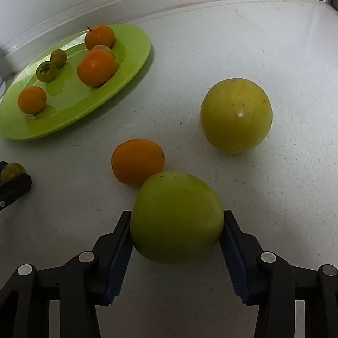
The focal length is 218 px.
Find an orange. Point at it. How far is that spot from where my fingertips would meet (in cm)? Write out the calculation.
Where the fingertips would meet: pixel (178, 217), depth ~ 12.9 cm
Orange: pixel (137, 160), depth ~ 13.4 cm
Ahead = object depth - fingertip depth = 13.4 - 12.9 = 0.5 cm
Right of the fingertips ~ -2.5 cm
Down from the fingertips ~ -3.4 cm
Total distance = sqrt(ahead**2 + right**2 + down**2) = sqrt(0.5**2 + (-2.5)**2 + (-3.4)**2) = 4.2 cm
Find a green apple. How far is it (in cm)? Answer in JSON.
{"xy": [177, 216], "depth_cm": 9.1}
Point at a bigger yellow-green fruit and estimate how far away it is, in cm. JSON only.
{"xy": [236, 115], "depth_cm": 12.4}
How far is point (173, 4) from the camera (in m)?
0.325
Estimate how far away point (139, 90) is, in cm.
21.0
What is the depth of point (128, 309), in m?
0.108
